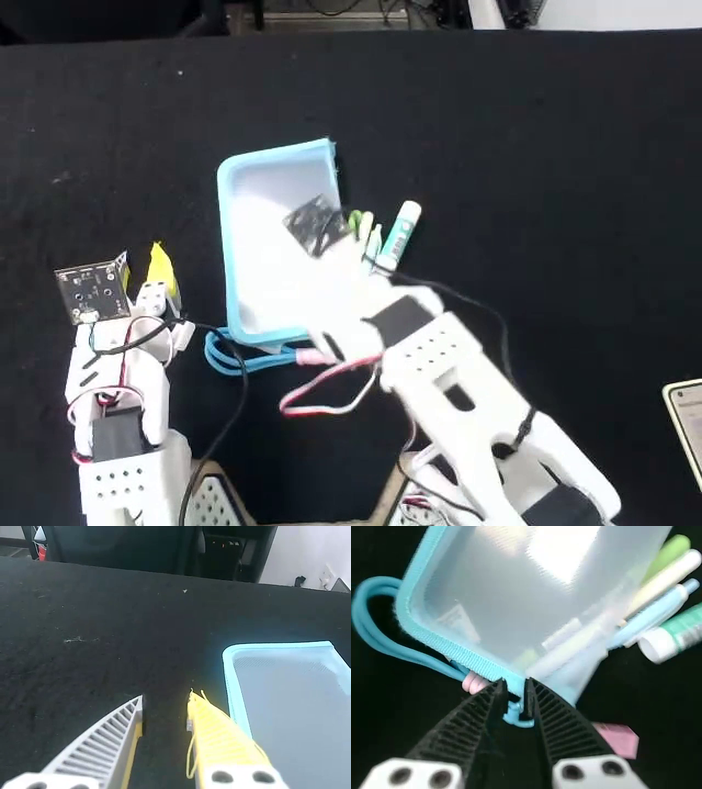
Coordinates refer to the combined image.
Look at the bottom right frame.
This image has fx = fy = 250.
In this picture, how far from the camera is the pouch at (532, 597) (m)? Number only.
0.168

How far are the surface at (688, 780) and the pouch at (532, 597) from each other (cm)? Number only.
16.8

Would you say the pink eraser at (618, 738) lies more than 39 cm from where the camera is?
No.

